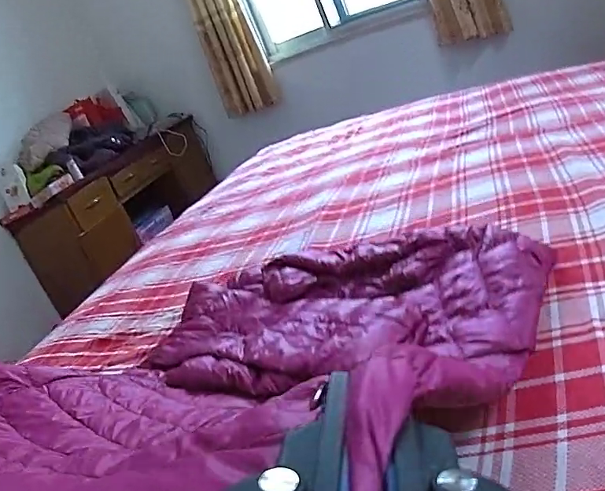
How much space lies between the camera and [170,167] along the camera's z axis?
2.69m

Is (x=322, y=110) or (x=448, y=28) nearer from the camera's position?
(x=448, y=28)

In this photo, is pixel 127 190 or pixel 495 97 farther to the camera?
pixel 127 190

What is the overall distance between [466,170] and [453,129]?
33.1cm

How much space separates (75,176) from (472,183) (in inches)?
77.28

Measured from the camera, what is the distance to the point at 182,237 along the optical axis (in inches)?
43.94

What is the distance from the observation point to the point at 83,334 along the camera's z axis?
2.696 ft

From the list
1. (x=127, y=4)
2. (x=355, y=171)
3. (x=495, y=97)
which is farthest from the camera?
(x=127, y=4)

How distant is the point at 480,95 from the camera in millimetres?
1360

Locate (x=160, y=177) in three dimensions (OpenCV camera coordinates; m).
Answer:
(-0.829, -0.397, 2.697)

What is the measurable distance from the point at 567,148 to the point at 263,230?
587mm

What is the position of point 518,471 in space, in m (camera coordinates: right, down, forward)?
(0.142, 0.153, 0.275)

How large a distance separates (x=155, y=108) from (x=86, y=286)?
1.34 m

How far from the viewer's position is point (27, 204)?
208.3 centimetres

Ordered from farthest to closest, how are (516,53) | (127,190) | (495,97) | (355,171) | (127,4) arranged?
(127,4) > (127,190) > (516,53) > (495,97) > (355,171)

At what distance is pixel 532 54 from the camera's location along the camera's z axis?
203.3 centimetres

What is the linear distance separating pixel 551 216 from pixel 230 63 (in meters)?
2.35

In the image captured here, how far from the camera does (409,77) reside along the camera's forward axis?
2.35 m

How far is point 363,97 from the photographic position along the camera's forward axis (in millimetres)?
2497

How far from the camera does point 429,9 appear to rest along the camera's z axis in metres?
2.16

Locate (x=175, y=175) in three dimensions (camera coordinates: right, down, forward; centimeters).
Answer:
(-74.1, -40.7, 272.5)

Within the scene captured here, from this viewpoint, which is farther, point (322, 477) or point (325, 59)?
point (325, 59)

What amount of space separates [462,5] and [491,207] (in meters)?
1.77
